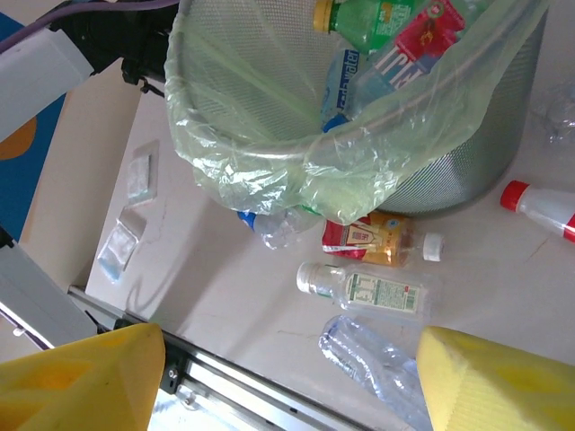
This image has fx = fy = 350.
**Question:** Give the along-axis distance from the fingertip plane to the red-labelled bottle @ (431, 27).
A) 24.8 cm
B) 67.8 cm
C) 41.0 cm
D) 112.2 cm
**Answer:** A

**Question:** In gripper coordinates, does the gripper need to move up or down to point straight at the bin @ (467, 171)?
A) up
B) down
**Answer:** B

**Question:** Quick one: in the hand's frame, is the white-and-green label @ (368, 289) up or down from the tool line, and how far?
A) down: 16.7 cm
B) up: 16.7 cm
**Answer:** A

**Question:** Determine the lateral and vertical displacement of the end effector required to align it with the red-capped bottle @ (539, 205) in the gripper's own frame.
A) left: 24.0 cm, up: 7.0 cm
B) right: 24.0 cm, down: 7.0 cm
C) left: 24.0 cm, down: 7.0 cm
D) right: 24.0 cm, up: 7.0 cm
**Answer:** B

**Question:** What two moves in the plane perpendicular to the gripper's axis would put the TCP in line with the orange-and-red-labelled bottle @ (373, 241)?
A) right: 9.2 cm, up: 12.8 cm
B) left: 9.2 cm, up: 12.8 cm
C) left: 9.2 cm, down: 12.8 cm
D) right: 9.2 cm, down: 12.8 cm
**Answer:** D

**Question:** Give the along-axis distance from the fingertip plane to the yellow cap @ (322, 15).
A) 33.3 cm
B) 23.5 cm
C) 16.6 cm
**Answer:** A

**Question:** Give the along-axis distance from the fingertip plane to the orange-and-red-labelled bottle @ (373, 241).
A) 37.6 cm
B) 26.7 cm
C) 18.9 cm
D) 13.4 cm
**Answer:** B

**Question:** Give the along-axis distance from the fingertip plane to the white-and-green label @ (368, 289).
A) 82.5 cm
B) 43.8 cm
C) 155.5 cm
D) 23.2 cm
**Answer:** D

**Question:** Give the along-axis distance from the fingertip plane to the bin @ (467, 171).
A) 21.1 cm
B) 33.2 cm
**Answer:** A

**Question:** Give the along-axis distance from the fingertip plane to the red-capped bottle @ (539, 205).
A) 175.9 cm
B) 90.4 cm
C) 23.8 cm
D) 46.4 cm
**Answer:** C

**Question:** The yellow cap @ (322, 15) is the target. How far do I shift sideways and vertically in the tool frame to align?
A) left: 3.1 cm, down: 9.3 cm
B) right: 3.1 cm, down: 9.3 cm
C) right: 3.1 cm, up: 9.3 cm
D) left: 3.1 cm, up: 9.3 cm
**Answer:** C

